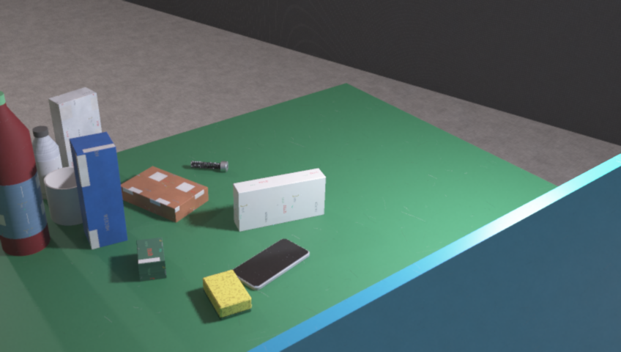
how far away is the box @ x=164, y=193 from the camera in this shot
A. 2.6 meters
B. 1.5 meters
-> B
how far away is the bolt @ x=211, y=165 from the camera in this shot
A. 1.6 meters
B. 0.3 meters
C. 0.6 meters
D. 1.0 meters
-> A
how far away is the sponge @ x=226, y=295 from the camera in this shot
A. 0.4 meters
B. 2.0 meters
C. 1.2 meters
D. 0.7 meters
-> C
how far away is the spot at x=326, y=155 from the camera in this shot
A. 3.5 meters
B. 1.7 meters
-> B
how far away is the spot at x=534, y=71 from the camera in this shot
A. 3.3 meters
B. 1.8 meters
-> A
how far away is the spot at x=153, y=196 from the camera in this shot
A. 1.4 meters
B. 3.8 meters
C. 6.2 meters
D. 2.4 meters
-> A
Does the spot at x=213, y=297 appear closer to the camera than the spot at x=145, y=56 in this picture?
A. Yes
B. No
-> A
